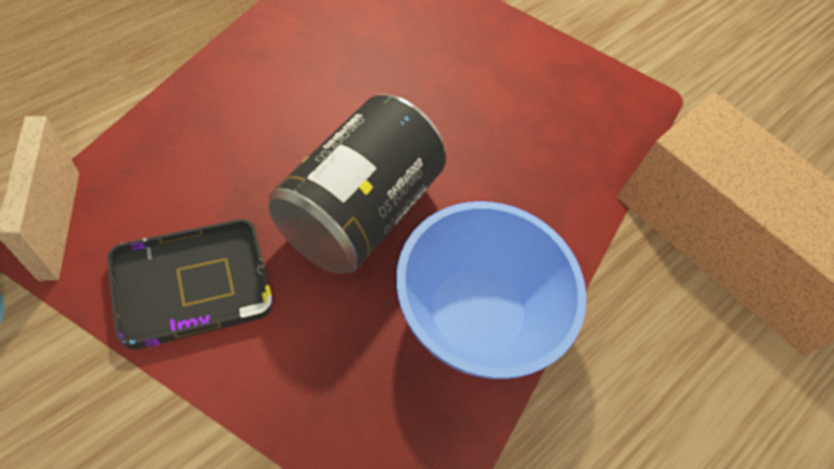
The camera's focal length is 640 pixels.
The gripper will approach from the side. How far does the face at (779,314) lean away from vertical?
Approximately 0°.
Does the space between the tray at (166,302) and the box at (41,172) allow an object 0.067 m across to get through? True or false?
False.
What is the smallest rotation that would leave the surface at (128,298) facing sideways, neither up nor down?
Approximately 90°.
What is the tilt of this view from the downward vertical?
Approximately 30°.
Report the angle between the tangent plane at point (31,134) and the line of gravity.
Approximately 89°.
